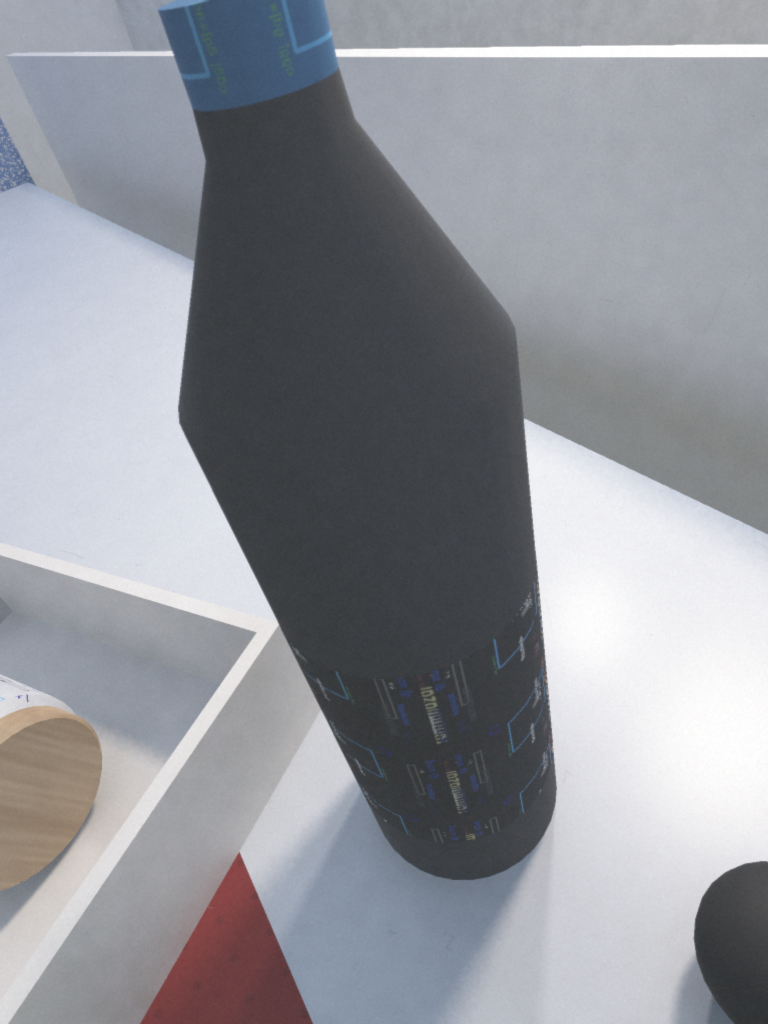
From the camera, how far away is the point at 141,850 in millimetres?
269

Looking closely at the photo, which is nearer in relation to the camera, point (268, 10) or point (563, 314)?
point (268, 10)

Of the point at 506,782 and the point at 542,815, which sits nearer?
the point at 506,782

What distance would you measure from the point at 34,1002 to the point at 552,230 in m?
0.53

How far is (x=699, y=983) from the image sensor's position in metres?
0.26

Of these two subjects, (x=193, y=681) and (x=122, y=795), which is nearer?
(x=122, y=795)

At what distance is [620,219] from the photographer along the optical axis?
46.2 centimetres

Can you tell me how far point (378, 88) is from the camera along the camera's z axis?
1.902 feet

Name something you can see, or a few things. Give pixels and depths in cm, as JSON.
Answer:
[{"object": "bottle", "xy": [365, 441], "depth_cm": 14.4}]

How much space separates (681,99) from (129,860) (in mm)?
465

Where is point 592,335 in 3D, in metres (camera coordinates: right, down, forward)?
(0.163, -0.138, 0.540)

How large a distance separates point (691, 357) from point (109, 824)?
1.500 ft

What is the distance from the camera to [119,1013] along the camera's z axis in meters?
0.27

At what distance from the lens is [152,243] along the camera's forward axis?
1025mm

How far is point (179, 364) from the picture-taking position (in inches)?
28.22

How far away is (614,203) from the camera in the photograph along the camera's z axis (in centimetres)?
45.9

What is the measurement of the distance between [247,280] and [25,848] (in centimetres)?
30.3

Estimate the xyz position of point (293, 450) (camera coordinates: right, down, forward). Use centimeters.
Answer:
(-1.9, -1.3, 14.6)
